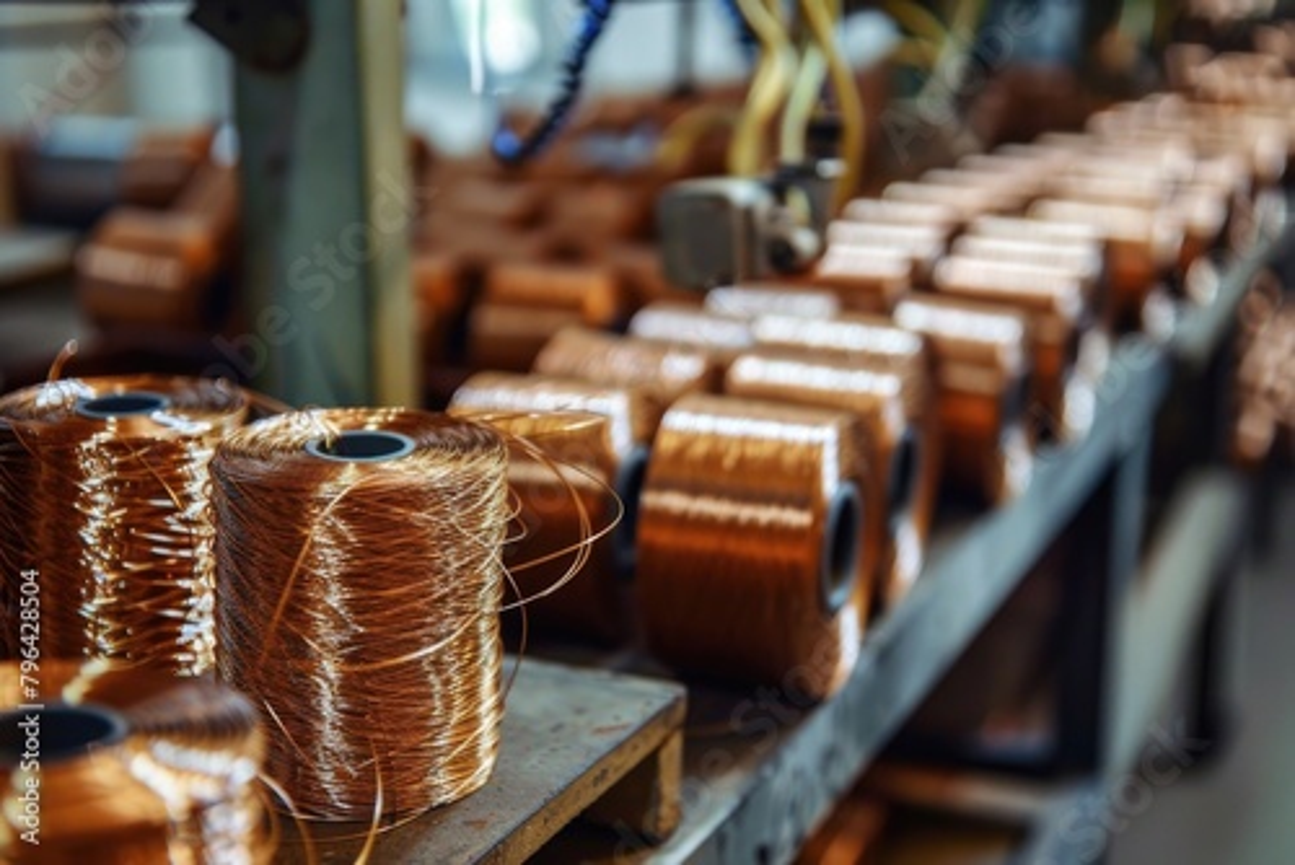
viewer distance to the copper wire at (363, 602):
843 mm
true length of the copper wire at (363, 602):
138 mm
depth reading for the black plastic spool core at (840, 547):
1142 mm
